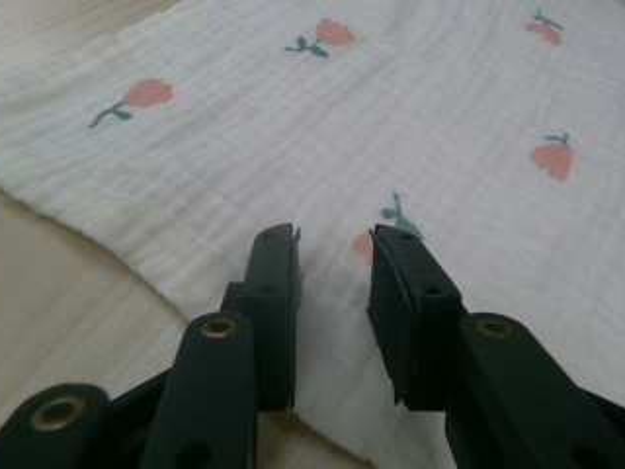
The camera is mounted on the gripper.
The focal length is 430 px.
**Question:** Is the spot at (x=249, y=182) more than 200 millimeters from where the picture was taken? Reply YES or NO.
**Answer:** NO

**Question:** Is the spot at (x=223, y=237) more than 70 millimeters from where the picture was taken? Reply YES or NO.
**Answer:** YES

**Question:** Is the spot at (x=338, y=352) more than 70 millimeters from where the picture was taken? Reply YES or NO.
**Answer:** YES

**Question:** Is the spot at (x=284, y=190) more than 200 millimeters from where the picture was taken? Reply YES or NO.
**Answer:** NO

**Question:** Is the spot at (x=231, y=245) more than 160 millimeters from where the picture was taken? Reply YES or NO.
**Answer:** NO

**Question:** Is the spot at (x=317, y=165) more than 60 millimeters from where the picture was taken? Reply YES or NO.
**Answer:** YES

